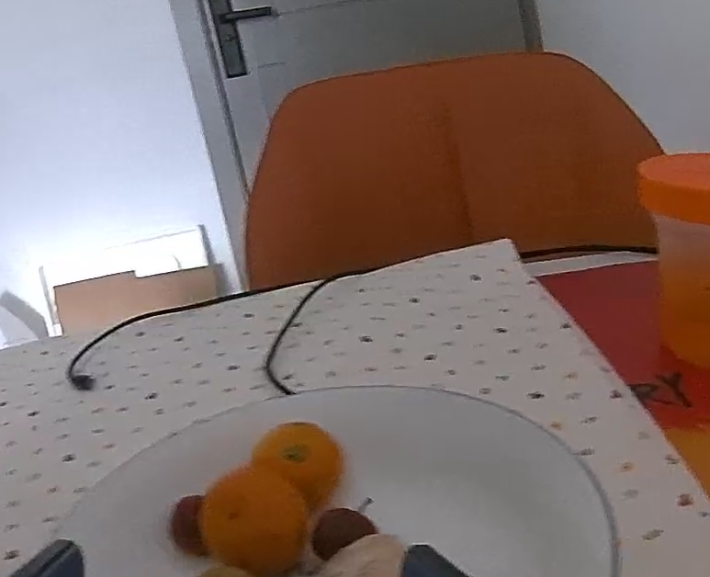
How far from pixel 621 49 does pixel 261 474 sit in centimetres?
127.9

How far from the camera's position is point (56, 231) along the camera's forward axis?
1.686 m

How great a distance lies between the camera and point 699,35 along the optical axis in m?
0.962

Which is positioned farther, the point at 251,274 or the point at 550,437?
the point at 251,274

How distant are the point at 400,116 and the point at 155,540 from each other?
57.8cm

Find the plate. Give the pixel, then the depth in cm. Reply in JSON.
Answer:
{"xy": [496, 482], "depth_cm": 25.6}

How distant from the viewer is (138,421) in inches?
15.35

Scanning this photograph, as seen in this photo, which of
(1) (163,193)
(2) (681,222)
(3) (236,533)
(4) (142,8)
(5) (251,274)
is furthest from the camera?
(1) (163,193)

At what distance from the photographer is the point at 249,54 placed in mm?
1591

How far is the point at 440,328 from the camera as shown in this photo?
1.465 feet

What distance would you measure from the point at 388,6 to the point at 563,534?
1571 millimetres

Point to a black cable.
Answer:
[177,311]

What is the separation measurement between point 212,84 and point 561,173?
1110 mm

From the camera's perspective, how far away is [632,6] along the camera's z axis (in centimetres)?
114.8

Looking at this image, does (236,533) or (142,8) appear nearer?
(236,533)

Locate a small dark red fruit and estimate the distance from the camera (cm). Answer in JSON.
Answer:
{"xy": [190, 524], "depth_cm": 26.0}

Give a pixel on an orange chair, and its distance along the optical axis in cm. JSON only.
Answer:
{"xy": [450, 161], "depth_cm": 74.5}

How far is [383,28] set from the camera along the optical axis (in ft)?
5.243

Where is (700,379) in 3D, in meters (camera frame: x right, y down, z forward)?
(0.195, 0.043, 0.348)

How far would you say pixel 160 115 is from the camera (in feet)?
5.319

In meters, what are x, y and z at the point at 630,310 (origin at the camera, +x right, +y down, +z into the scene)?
(0.188, 0.009, 0.442)
